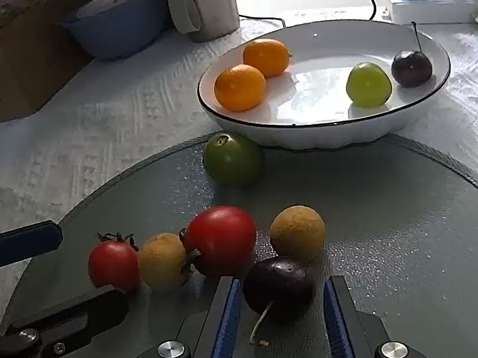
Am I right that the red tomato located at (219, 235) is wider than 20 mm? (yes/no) yes
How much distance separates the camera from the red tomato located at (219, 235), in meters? It's 0.142 m away.
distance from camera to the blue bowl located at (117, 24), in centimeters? The camera is 36.1 cm from the blue bowl located at (117, 24).
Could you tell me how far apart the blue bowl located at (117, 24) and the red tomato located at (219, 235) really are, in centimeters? Around 37.0 cm, point to point.
